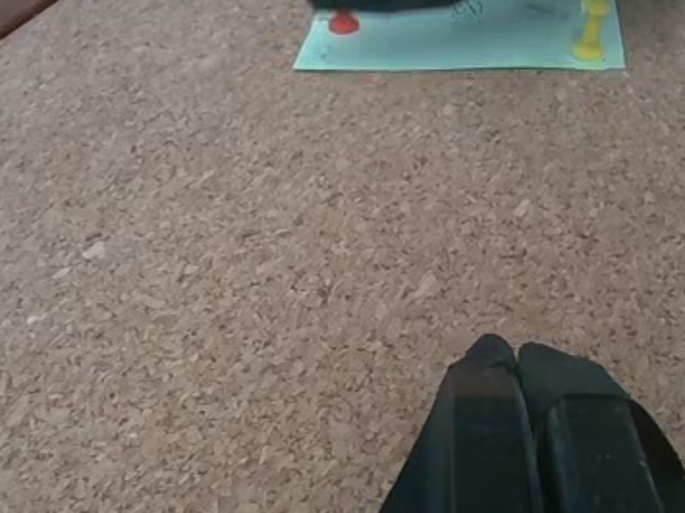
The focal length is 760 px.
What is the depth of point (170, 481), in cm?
10.3
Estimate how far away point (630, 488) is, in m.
0.067
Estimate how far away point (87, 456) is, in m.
0.106
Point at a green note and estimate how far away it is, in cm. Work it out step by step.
Pixel: (525, 22)
Edge pixels: (315, 21), (618, 21)
Size in the image = 618 - 315 = 303 px
True size ≈ 7.6 cm
Depth = focal length * true size / size in the image = 760 * 7.6 / 303 = 19.1 cm
